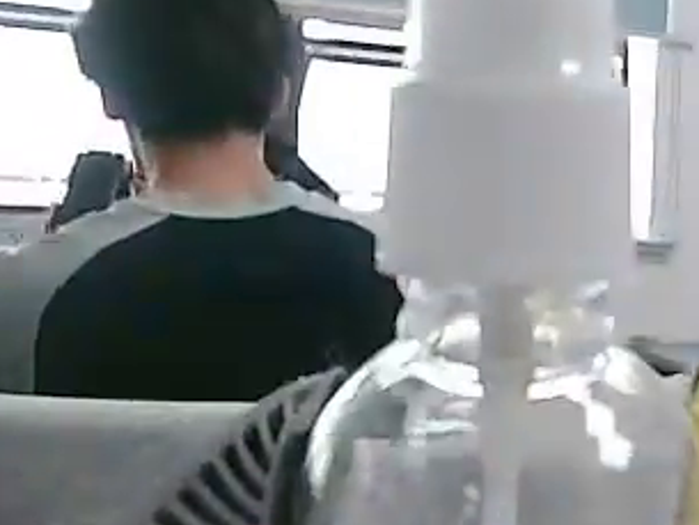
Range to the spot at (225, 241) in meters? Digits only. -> 0.955
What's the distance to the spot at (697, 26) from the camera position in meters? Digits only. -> 2.597
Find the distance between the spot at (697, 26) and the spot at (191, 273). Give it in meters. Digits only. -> 2.058
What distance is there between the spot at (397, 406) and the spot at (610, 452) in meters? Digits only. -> 0.021
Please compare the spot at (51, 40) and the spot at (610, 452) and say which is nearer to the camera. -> spot at (610, 452)
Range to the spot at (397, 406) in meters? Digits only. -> 0.104
